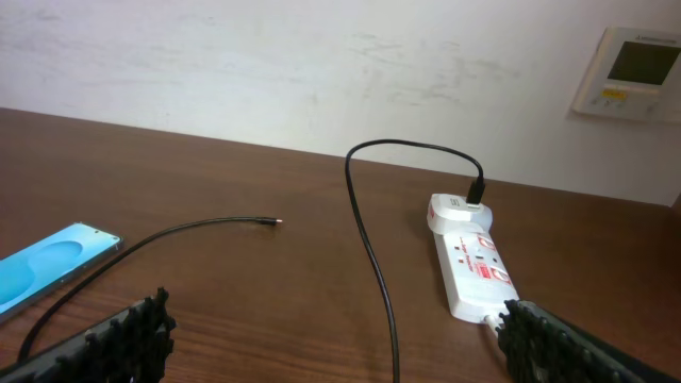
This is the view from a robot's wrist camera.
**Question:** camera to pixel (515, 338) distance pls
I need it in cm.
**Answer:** Pixel (515, 338) sits about 8.8 cm away.

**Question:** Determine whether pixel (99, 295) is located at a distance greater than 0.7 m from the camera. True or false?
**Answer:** False.

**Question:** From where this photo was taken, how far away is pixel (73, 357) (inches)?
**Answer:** Maybe 2.4 in.

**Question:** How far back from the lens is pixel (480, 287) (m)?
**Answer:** Close to 0.329 m.

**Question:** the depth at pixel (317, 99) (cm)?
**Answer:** I'd estimate 58.9 cm.

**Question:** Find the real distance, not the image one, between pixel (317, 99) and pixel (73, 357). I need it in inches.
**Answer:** Looks like 22.0 in.

